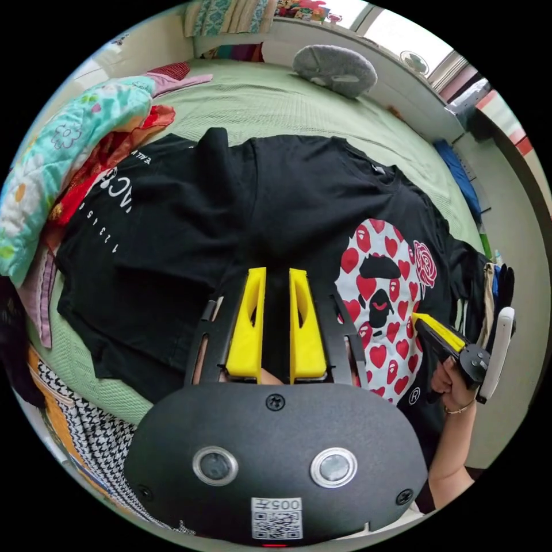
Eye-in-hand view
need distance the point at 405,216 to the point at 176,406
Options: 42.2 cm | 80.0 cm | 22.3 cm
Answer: 42.2 cm
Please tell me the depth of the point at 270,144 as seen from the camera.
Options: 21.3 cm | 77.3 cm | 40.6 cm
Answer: 21.3 cm
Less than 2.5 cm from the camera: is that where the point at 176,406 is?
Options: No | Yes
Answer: No
